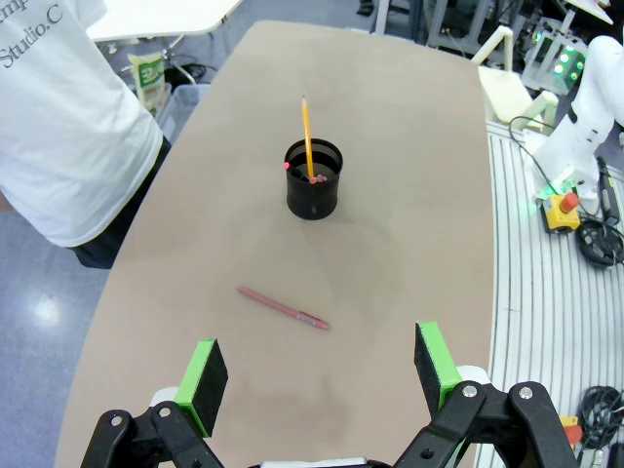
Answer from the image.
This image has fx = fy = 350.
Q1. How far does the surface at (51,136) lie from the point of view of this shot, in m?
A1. 0.468 metres

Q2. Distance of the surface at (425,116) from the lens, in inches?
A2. 26.5 inches

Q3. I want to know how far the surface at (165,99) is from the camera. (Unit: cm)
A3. 176.4 centimetres

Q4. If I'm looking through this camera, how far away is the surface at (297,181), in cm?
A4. 47.7 centimetres

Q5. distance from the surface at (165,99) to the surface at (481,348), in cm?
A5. 193.8 centimetres

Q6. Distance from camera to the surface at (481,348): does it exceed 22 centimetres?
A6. yes

